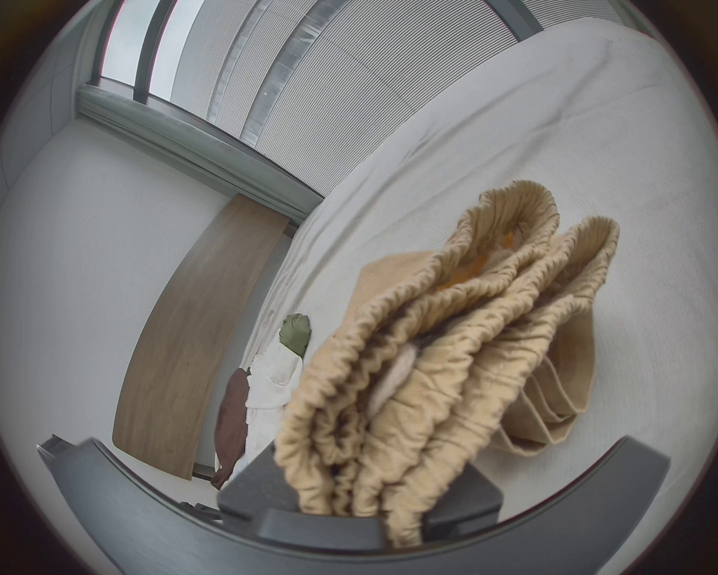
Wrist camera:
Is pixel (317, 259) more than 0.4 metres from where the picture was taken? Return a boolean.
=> True
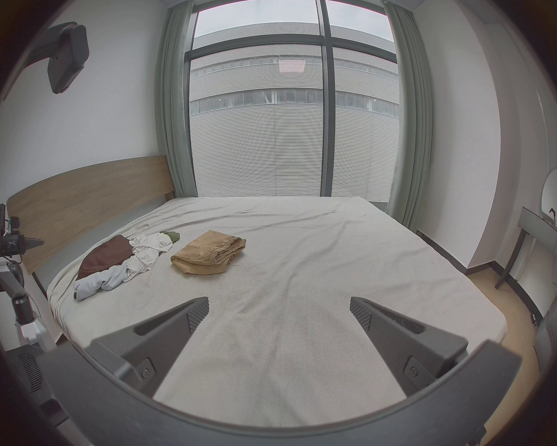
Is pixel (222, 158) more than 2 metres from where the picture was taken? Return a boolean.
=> False
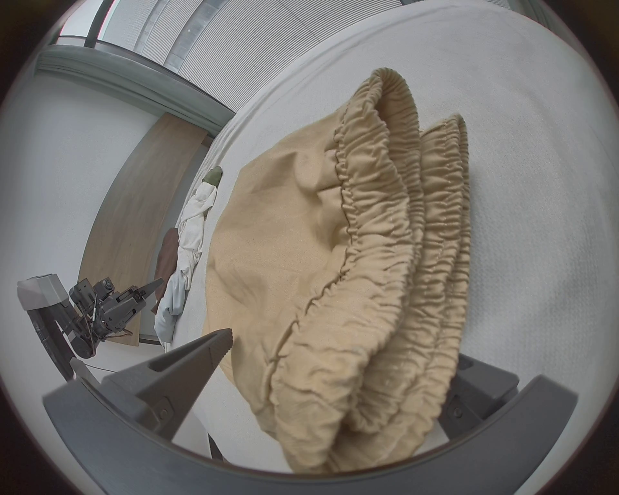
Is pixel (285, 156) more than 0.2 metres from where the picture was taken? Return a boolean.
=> False
